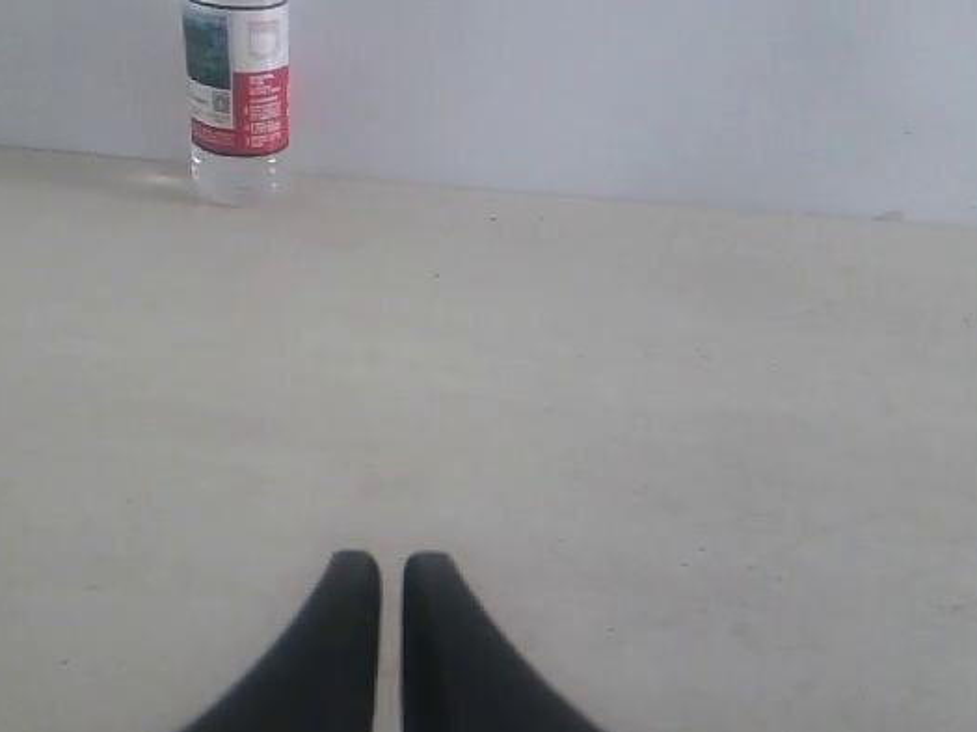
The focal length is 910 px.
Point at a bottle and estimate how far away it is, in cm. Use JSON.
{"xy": [237, 38], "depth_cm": 54.6}
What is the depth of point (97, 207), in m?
0.606
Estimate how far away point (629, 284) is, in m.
0.577
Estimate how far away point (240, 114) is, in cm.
57.8
